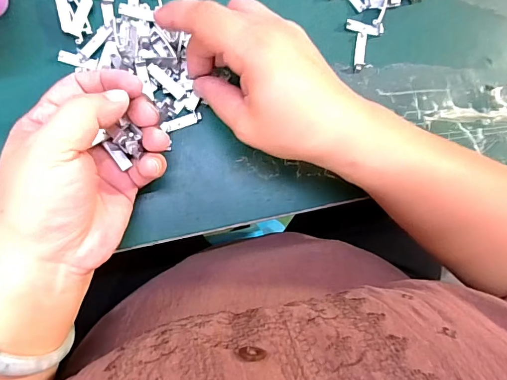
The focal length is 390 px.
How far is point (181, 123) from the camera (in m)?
0.27
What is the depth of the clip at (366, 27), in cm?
29.4
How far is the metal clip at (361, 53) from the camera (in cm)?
29.3
